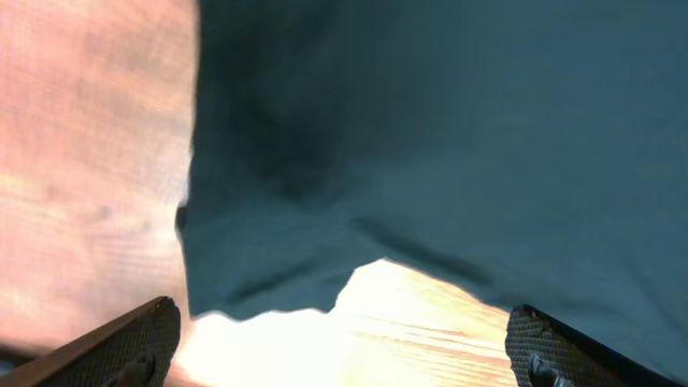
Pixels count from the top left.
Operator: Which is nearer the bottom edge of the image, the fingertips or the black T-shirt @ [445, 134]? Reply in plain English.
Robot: The fingertips are closer to the bottom edge than the black T-shirt @ [445, 134].
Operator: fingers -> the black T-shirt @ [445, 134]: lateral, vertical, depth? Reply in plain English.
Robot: 6.7 cm right, 0.6 cm up and 15.4 cm forward to reach the black T-shirt.
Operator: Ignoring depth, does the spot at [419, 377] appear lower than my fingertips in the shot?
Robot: Yes.
